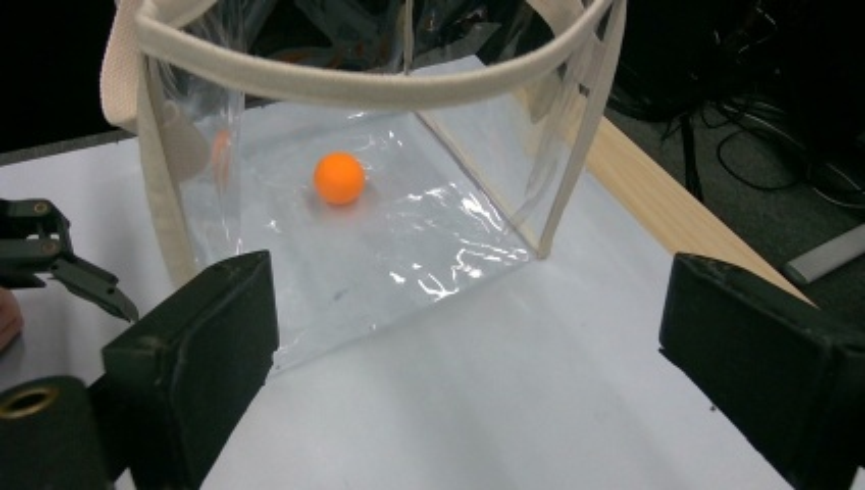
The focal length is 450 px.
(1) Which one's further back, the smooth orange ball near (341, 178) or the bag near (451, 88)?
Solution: smooth orange ball
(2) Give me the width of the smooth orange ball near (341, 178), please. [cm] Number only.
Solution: 3.9
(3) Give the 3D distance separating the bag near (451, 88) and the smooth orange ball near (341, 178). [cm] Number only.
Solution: 24.3
